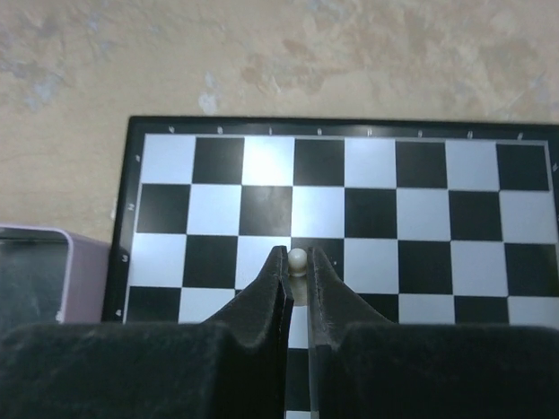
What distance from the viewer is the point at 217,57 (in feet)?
0.927

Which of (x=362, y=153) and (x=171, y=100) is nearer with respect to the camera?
(x=362, y=153)

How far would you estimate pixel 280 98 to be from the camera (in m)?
0.272

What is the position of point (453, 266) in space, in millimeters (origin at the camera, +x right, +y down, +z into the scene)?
(102, 33, 221)

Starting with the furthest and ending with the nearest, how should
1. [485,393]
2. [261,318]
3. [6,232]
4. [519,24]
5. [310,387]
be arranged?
[519,24]
[6,232]
[310,387]
[261,318]
[485,393]

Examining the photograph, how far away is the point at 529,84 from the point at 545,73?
1.5cm

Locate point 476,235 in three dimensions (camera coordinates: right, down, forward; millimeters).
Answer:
(116, 15, 223)

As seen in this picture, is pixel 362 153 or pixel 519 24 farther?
pixel 519 24

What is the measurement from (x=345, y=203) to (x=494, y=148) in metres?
0.100

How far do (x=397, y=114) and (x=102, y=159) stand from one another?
0.665 feet

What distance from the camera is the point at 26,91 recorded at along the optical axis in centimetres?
28.7

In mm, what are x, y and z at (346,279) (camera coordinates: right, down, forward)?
(39, 40, 223)

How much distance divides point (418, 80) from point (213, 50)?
14.7 centimetres

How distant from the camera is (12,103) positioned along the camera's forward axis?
0.938ft

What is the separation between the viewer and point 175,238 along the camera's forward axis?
237 millimetres

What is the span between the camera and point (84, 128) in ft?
0.908

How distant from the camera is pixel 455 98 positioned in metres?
0.262

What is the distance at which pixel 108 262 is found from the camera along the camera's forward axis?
0.782 ft

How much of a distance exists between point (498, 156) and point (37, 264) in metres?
0.297

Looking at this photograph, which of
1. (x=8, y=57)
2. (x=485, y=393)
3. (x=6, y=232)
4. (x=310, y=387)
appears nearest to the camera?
(x=485, y=393)

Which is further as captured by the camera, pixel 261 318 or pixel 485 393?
pixel 261 318

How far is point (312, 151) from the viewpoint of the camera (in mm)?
243

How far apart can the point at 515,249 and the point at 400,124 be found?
102 mm
